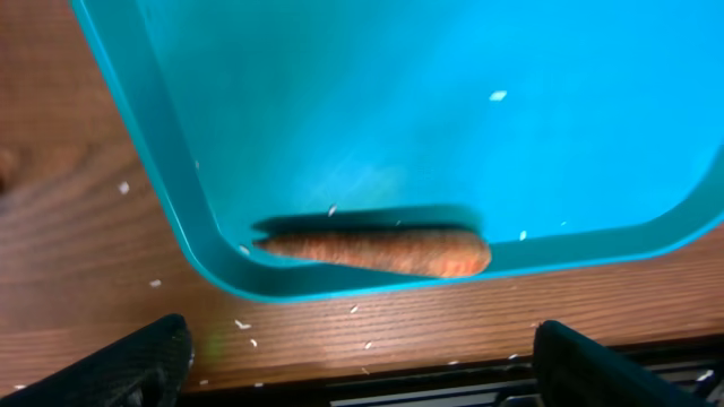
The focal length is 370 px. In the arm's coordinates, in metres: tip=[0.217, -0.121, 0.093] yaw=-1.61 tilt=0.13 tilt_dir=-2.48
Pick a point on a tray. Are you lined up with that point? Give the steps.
Tray: pixel (509, 119)
Spot straight below the gripper: (343, 163)
Gap right in the picture ≈ 0.080 m
Gap up in the picture ≈ 0.022 m
Picture right, in the arm's axes = (cos(yaw), sin(yaw)) = (cos(-1.61), sin(-1.61)) = (-0.039, -0.999)
Picture up, in the arm's axes = (-sin(yaw), cos(yaw)) = (0.999, -0.039)
Move = gap right × picture right + gap up × picture up = 0.080 × (-0.039, -0.999) + 0.022 × (0.999, -0.039) = (0.019, -0.081) m
Goal = tip + move = (0.217, -0.121) + (0.019, -0.081) = (0.236, -0.202) m
Length of the move = √(0.019² + (-0.081)²) = 0.083 m
Lined up (within 0.02 m)? 0.083 ≥ 0.02, so no
